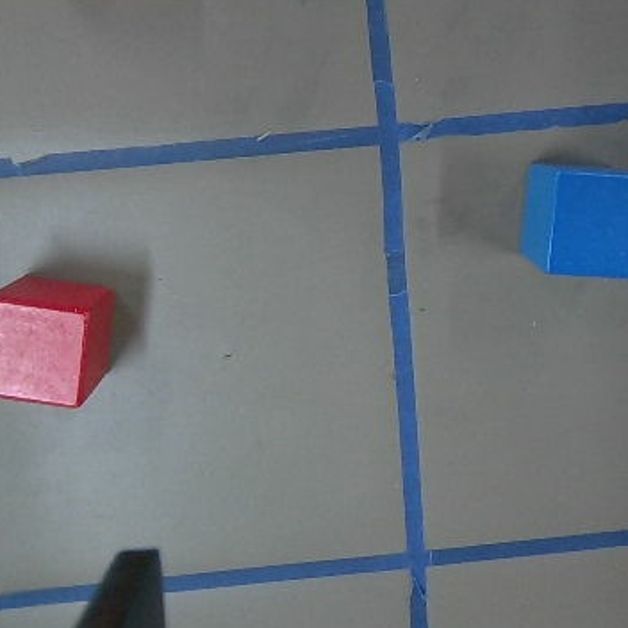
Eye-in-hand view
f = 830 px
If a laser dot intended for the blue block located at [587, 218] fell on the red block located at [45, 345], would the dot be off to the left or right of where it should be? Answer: left
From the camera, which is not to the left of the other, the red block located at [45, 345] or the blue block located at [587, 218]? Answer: the blue block
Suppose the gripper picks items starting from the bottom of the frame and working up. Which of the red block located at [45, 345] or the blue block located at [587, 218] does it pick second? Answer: the blue block
